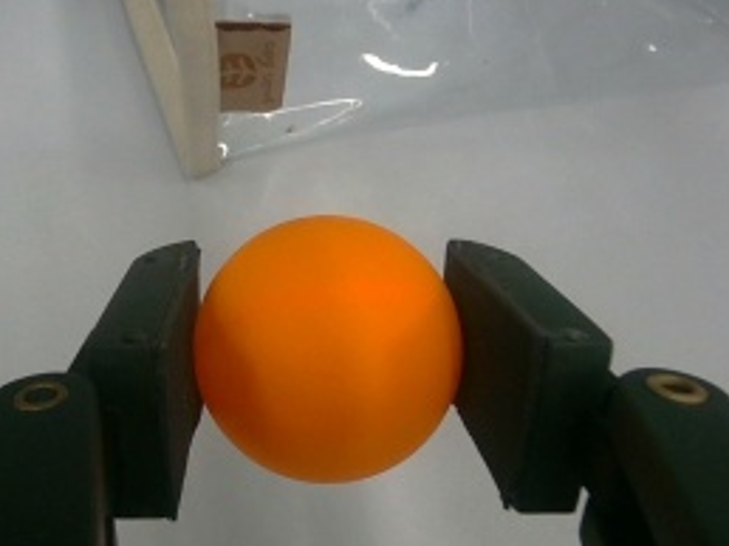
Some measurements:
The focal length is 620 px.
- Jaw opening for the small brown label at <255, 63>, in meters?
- I'd say 0.016 m.
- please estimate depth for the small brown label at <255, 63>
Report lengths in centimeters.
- Looks like 14.9 cm.
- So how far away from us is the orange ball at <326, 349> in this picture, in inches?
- The camera is 3.4 in from the orange ball at <326, 349>.
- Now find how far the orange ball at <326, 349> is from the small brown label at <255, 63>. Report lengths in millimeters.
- Somewhere around 91 mm.
